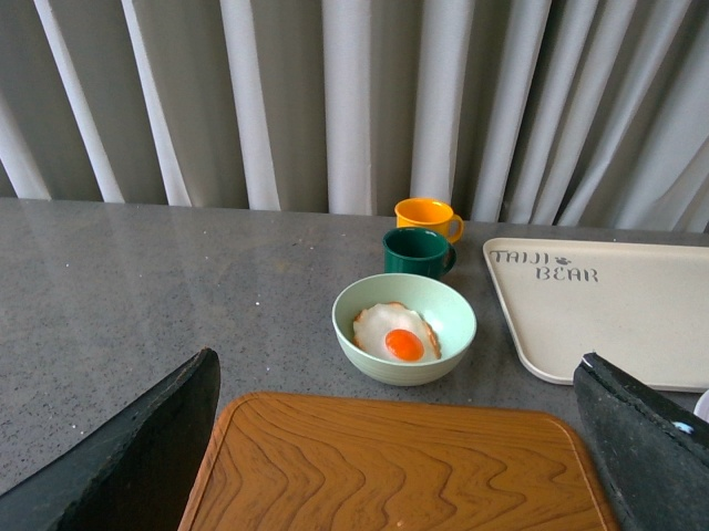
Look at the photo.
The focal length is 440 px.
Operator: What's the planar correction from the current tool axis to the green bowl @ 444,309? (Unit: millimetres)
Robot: Shift 81 millimetres right and 179 millimetres down.
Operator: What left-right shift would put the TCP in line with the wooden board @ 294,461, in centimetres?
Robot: For the wooden board @ 294,461: 5.2 centimetres left.
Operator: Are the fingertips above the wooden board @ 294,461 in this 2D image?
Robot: Yes.
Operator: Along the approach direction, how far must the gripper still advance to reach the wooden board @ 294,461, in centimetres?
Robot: 13.2 centimetres along the approach axis.
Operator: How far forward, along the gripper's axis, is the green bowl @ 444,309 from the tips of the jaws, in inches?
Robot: It's 11.0 inches.
